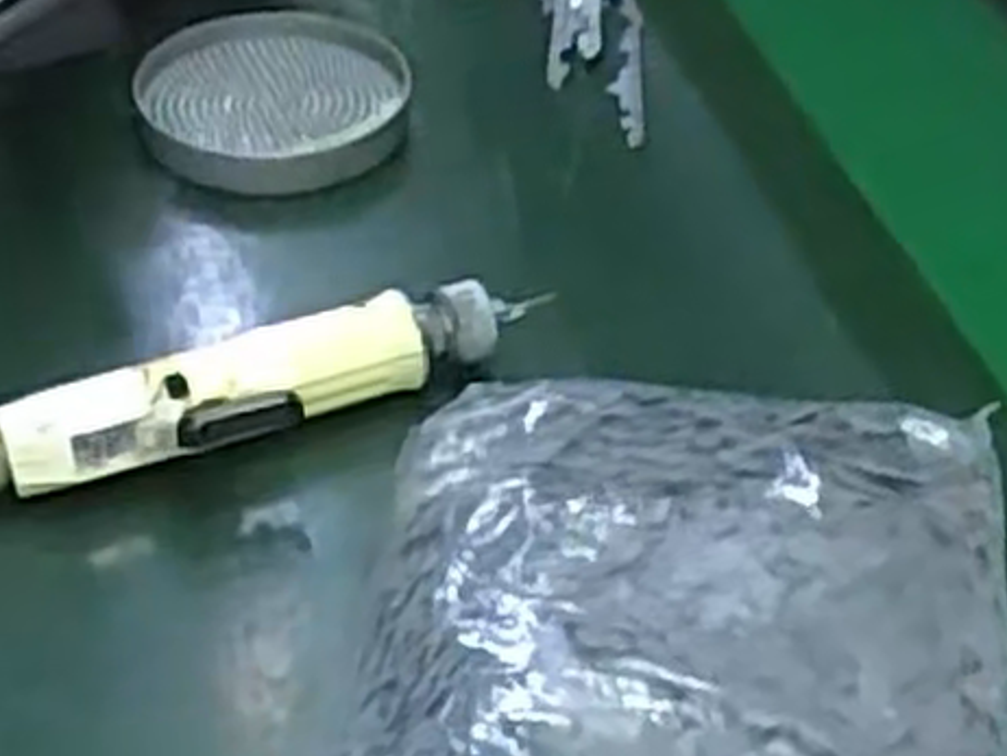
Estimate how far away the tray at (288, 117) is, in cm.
67.6
